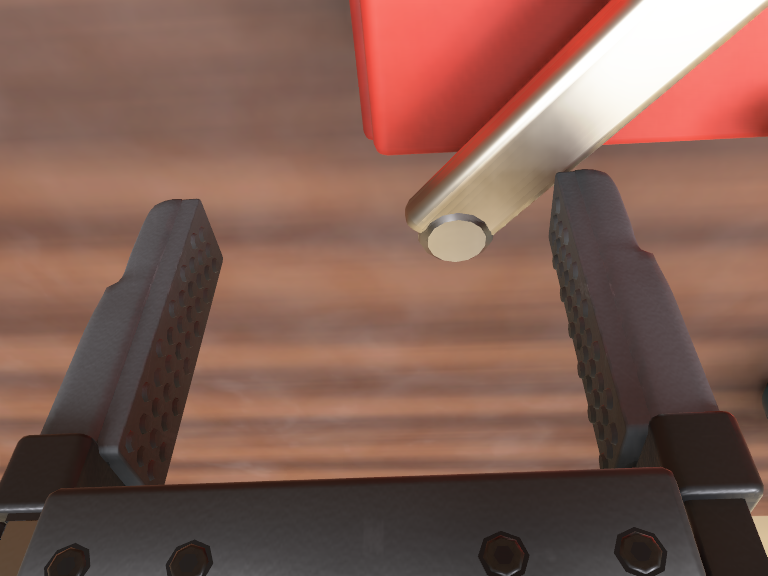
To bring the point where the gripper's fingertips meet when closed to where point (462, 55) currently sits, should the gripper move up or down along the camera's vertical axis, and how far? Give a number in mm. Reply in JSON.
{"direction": "up", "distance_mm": 31}

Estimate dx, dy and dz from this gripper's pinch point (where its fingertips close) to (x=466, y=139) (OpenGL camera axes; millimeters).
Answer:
(19, 18, -10)

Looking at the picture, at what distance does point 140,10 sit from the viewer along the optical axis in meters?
0.18

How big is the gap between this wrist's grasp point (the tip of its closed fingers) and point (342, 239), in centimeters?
12.1

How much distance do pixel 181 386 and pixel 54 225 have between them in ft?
0.54

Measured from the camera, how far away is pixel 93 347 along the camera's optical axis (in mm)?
101

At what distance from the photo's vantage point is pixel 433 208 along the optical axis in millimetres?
128

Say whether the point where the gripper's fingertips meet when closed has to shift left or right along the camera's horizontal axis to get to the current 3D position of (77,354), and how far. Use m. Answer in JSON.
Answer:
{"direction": "left", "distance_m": 0.046}

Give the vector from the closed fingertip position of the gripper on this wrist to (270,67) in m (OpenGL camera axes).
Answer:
(-0.033, 0.052, -0.066)

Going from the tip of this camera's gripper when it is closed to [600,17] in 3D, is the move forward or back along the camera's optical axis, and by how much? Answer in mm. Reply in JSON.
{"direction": "back", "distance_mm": 27}

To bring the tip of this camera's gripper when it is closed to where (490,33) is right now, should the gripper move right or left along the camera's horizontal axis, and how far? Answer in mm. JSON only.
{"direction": "right", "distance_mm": 21}

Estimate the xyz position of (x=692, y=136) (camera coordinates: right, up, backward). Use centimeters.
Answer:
(6.6, 3.2, -13.9)

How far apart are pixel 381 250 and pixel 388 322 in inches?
1.78

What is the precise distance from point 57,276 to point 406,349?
0.15 meters

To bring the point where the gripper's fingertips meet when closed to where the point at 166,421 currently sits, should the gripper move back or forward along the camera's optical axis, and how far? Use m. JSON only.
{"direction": "back", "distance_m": 0.026}

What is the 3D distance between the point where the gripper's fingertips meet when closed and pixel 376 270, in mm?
133

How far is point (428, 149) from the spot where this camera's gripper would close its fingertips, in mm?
23

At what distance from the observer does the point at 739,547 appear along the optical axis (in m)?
0.07

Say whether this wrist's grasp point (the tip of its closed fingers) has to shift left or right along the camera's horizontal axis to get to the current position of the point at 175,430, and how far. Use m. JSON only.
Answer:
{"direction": "left", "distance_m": 0.034}

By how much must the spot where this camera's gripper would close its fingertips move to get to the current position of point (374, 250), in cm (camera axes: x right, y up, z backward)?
(-0.3, 0.1, -12.4)
